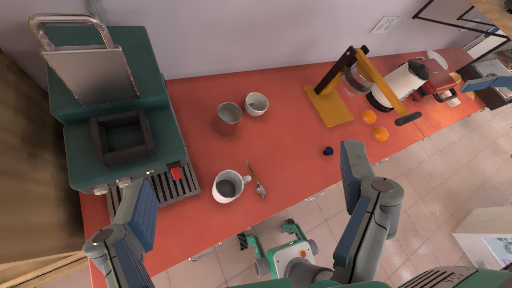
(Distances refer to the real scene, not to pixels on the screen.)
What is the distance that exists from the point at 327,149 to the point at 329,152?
0.014m

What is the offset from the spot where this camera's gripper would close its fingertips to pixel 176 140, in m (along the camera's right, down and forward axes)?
(-0.150, -0.027, 0.241)

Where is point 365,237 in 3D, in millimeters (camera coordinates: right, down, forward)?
(35, 30, 60)

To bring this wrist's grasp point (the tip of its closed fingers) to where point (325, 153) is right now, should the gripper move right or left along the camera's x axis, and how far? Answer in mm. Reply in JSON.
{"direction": "right", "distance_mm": 285}

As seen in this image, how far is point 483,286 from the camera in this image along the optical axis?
0.391 meters

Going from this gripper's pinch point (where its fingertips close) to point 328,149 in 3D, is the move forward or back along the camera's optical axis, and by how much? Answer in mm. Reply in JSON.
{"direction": "forward", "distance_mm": 609}

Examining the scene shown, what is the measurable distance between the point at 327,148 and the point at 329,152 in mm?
18

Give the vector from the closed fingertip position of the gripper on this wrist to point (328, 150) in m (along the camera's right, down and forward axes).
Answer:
(0.295, 0.006, 0.607)

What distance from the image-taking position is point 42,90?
20.66 inches

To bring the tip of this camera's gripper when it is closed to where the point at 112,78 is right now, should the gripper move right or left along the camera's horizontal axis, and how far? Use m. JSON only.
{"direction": "left", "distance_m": 0.211}

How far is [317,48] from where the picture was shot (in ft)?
2.919

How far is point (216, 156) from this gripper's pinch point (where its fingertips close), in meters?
0.508

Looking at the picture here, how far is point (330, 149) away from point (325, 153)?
2.6 centimetres

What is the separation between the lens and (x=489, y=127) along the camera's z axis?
3147 mm

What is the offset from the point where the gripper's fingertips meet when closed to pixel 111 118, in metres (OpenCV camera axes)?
(-0.240, -0.064, 0.191)

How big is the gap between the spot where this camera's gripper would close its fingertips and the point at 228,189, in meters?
0.474

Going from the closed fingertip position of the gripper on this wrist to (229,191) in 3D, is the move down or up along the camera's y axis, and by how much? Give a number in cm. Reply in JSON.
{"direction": "down", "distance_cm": 12.8}

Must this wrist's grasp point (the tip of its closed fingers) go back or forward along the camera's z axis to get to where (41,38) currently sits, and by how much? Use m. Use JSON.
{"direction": "forward", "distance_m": 0.083}

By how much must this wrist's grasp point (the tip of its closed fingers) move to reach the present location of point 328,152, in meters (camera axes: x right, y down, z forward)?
(0.293, 0.014, 0.603)

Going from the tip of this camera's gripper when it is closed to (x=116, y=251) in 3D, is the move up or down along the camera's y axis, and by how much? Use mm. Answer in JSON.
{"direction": "down", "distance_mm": 22}
